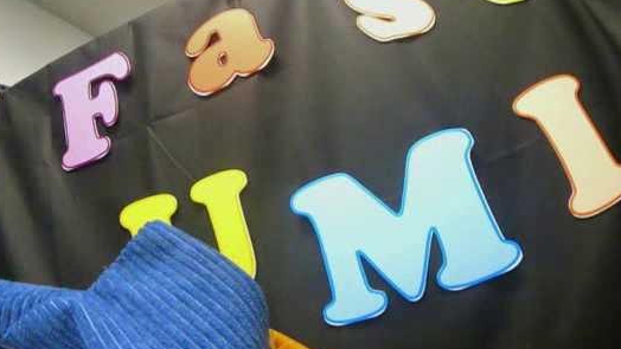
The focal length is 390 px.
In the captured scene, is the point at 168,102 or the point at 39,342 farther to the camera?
the point at 168,102

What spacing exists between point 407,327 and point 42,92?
4.198ft

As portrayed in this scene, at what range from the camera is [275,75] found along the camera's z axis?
34.23 inches

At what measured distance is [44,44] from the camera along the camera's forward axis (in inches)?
76.47

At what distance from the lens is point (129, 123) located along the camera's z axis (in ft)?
3.027

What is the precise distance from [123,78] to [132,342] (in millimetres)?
1044

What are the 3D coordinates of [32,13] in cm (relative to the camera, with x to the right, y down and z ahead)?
(-189.7, -128.2, 190.9)

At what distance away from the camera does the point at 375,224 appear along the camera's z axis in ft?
2.313

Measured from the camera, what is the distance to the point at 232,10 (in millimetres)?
948

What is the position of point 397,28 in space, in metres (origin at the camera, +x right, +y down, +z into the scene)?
(0.213, -0.377, 0.814)

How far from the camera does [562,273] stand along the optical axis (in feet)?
1.922

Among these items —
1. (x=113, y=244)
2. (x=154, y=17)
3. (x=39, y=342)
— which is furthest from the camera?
(x=154, y=17)

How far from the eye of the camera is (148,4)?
254.4 cm

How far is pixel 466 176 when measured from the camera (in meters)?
0.682

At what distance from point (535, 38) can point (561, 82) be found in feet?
0.450

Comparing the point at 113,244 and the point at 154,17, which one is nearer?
the point at 113,244

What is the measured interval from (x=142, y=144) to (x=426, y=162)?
677mm

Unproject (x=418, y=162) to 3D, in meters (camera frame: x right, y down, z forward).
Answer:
(0.210, -0.024, 0.715)

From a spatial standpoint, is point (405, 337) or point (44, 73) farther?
point (44, 73)

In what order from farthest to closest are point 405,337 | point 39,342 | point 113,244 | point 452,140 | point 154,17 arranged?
point 154,17
point 113,244
point 452,140
point 405,337
point 39,342

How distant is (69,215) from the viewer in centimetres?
86.4

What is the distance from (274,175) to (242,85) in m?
0.274

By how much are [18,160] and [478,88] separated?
1262 millimetres
